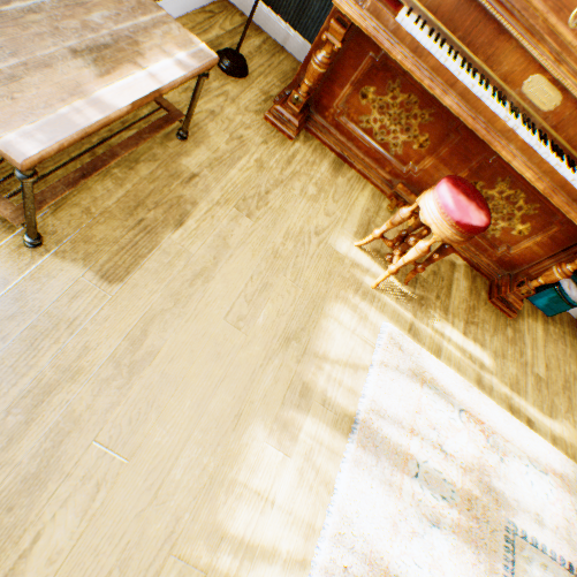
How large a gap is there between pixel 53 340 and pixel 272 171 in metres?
1.70

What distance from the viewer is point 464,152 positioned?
268cm

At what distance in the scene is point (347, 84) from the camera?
8.72 ft

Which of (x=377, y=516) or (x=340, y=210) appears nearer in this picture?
(x=377, y=516)

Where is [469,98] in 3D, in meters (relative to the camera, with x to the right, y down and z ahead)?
(1.03, -1.08, 2.15)

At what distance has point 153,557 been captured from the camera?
128cm

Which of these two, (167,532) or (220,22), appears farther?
(220,22)

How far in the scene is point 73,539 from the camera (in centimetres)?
120

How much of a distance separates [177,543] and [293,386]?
816mm

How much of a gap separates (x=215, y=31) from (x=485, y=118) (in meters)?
2.16

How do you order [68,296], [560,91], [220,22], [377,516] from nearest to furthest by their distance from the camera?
1. [68,296]
2. [377,516]
3. [560,91]
4. [220,22]

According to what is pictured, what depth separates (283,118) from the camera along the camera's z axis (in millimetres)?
2730

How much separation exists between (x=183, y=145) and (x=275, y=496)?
198cm

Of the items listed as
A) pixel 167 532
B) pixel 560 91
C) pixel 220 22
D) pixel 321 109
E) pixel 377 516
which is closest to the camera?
pixel 167 532

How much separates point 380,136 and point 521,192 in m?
1.10

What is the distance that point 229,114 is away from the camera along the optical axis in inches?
102

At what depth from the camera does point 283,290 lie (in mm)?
2117

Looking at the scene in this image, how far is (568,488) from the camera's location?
2.51m

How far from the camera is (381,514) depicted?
1751 mm

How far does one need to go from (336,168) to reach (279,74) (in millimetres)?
995

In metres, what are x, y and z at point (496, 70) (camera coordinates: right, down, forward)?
(1.22, -1.27, 2.22)

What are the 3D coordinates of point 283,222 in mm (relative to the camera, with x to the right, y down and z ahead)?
(-32, -418, 2367)

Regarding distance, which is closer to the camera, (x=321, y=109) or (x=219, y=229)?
(x=219, y=229)
